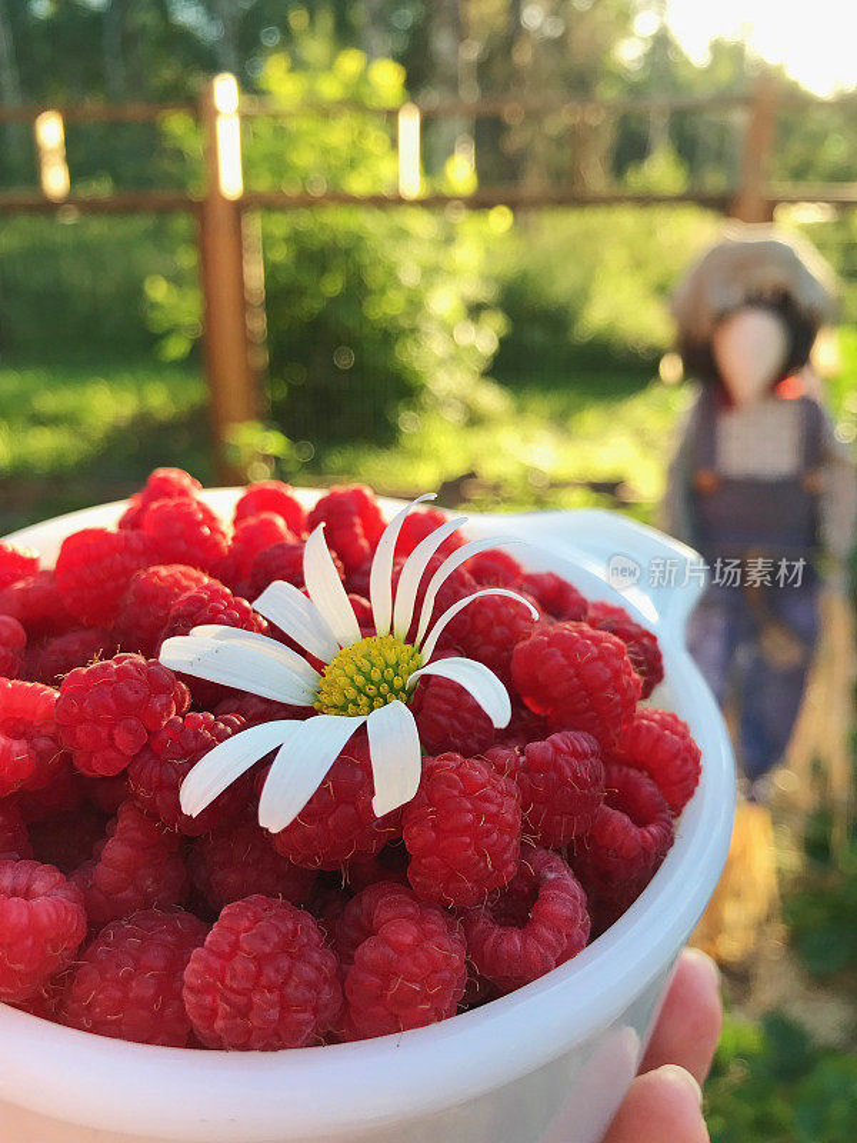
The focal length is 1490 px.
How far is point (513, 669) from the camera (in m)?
0.209
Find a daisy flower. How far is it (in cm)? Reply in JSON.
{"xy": [337, 679], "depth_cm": 20.0}
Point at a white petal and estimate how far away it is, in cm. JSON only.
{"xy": [237, 667], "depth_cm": 19.7}
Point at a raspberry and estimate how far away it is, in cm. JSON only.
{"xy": [462, 830], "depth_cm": 18.9}
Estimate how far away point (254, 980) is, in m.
0.182
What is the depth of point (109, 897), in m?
0.192
